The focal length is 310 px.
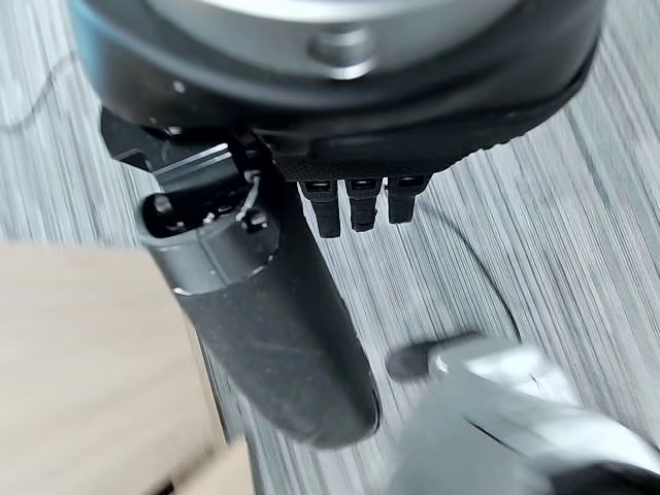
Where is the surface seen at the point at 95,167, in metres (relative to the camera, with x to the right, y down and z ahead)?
(-0.600, -0.232, 0.799)

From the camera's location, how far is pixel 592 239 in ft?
1.68

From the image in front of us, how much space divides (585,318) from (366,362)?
580mm

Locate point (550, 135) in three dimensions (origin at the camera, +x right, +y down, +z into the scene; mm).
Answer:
(377, -209, 532)

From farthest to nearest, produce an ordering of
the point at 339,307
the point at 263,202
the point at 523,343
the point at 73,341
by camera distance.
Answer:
the point at 523,343
the point at 73,341
the point at 339,307
the point at 263,202

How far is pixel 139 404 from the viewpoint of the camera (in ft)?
1.68

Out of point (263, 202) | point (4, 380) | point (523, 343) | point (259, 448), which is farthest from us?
point (259, 448)

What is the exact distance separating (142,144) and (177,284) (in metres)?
0.03

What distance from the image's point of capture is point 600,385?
0.50 metres

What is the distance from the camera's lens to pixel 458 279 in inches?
22.27

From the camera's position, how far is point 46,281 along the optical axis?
0.45m

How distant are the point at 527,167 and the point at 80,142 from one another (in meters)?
1.04

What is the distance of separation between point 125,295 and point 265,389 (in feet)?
1.93

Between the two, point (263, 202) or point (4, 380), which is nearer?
point (263, 202)

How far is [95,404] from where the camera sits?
45.1 cm

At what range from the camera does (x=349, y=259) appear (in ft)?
2.05

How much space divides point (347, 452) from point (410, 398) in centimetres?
17.0

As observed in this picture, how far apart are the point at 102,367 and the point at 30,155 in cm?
78.6

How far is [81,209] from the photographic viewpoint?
0.82 metres

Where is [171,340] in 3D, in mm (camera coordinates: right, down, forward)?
(-309, 163, 612)

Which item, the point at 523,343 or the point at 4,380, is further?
the point at 523,343

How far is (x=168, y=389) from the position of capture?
56.9cm
